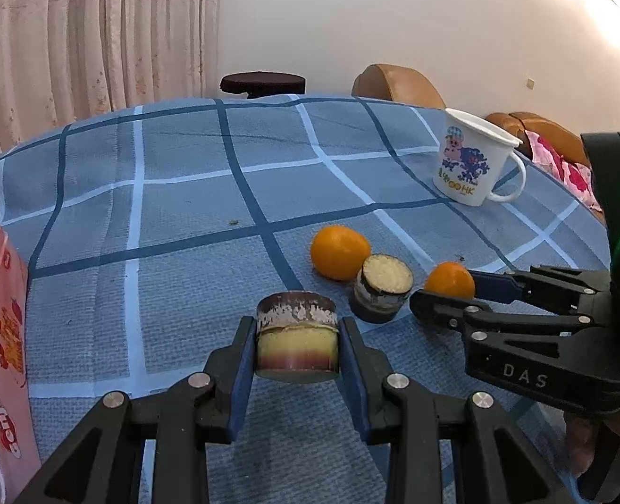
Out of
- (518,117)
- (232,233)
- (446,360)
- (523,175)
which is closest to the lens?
(446,360)

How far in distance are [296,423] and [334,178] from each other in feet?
0.794

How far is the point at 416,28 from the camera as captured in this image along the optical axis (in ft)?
5.752

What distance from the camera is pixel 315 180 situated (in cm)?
29.3

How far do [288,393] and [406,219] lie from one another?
0.190m

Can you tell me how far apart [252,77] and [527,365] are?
7.285 feet

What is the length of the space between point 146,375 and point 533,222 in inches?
16.51

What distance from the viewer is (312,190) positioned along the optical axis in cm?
27.8

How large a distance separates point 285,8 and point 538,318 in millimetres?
2623

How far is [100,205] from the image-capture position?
0.224 m

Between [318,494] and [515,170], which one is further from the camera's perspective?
[515,170]

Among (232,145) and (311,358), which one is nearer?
(311,358)

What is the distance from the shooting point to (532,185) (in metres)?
0.313

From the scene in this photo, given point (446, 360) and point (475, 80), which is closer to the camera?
point (446, 360)

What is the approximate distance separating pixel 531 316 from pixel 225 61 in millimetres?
2674

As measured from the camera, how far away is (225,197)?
0.255 m

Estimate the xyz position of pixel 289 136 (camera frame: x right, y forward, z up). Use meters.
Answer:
(-0.024, 0.336, 0.142)

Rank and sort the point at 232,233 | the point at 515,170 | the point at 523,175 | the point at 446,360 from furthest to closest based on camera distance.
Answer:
the point at 515,170 > the point at 523,175 > the point at 232,233 > the point at 446,360

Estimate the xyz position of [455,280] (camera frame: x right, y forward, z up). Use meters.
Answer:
(0.091, 0.165, -0.018)

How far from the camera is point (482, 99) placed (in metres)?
2.052

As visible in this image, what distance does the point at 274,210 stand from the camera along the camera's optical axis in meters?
0.247

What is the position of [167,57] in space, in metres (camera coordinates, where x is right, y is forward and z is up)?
(-0.908, 1.408, 1.271)

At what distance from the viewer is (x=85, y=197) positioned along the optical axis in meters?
0.232
